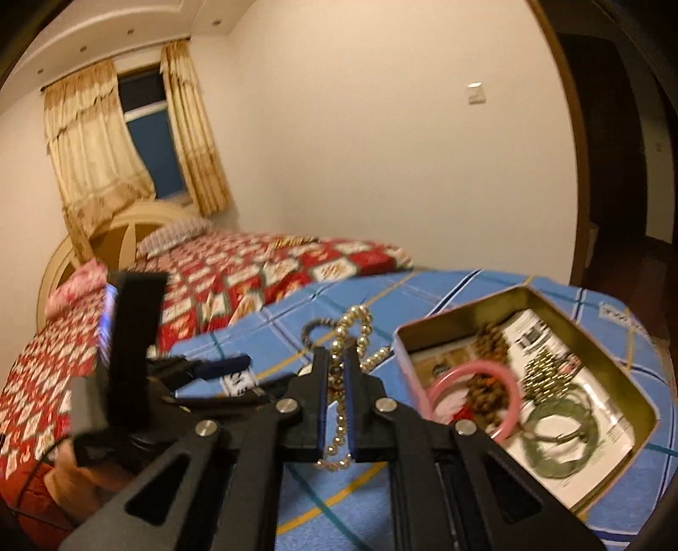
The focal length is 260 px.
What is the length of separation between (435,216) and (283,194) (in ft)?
4.44

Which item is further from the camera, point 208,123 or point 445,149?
point 208,123

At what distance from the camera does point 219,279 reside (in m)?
0.55

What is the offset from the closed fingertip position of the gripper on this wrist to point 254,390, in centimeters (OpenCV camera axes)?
(-5.2, 3.1, 3.0)

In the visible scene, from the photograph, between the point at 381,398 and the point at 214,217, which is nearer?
the point at 381,398

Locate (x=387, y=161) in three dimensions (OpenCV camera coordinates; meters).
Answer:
(0.314, -0.713, 1.299)

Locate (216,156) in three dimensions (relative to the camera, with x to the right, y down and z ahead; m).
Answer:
(-1.008, -1.168, 1.912)

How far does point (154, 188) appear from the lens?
168.7cm

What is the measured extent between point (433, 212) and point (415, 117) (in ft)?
1.70

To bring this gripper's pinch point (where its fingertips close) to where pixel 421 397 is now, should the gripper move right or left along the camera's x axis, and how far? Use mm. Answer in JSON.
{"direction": "right", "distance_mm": 56}

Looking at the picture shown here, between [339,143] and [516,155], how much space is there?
3.463 ft

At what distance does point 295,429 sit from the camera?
0.235 ft

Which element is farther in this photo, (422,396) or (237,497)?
(422,396)

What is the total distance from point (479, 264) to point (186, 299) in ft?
4.27

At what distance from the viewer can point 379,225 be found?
61.79 inches

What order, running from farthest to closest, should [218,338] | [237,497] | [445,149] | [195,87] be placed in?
[195,87], [445,149], [218,338], [237,497]

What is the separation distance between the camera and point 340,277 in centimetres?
46.7

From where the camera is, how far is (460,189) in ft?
3.56

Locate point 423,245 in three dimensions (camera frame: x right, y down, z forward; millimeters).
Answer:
(531, -251, 1408)

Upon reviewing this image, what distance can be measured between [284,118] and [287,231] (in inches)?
40.55

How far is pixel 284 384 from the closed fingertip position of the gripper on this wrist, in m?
0.06

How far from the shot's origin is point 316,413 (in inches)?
3.10

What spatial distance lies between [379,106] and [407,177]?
434 mm

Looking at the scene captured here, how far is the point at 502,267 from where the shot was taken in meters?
1.10

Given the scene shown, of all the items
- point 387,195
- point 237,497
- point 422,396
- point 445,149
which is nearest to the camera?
point 237,497

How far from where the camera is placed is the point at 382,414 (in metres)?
0.07

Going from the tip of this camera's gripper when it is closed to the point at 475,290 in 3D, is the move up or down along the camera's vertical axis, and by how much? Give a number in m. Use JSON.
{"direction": "up", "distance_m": 0.036}
